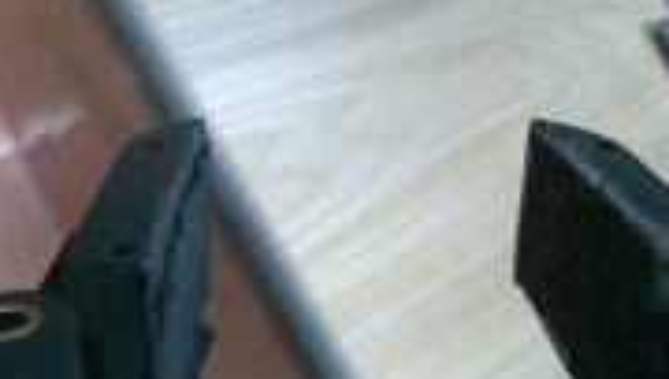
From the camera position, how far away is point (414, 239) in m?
0.289

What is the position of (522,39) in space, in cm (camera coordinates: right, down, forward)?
(8.2, -6.7, 35.5)

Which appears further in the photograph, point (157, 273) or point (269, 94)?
point (269, 94)

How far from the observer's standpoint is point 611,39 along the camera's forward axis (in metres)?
0.384

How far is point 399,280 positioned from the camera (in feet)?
0.919

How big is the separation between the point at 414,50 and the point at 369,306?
4.34 inches

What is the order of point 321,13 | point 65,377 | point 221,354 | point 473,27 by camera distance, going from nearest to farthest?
point 65,377
point 221,354
point 321,13
point 473,27

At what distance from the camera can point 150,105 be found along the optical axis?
16.9cm

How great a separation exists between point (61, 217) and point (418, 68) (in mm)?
156

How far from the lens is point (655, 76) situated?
1.270 ft

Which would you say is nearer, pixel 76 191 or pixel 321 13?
pixel 76 191

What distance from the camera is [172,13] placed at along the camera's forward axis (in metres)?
0.278

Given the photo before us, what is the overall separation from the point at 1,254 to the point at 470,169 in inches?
6.80

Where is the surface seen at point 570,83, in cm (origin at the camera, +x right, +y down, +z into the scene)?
(10.3, -4.7, 35.8)

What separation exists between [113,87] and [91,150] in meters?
0.027

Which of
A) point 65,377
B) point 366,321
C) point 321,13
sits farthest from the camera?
point 321,13

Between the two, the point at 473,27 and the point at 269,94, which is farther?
the point at 473,27

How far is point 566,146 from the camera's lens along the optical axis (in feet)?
0.303

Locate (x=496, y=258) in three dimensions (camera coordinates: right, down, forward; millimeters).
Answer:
(59, 25, 303)

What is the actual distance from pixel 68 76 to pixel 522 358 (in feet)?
0.609

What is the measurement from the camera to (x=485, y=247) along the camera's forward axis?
303 mm

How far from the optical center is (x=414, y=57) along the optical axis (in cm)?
32.3
